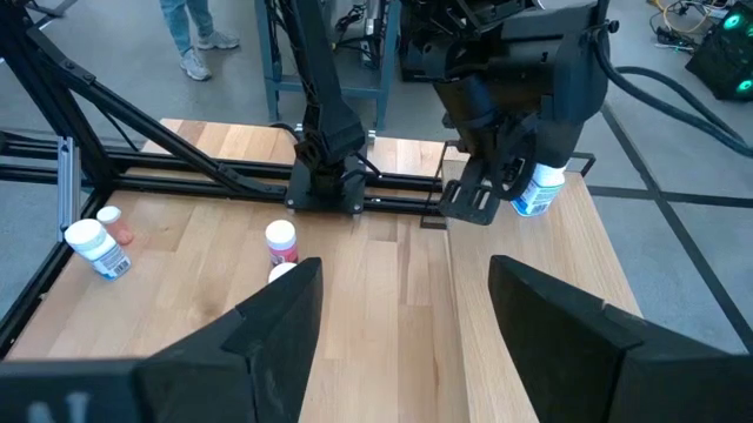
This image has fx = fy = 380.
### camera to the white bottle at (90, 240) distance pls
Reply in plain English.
Maybe 46.7 centimeters.

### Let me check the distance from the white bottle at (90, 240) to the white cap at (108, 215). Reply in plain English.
Around 6.0 centimeters, point to point.

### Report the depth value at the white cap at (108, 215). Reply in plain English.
It's about 51.8 centimeters away.

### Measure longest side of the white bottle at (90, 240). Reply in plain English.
It measures roughly 8.9 centimeters.

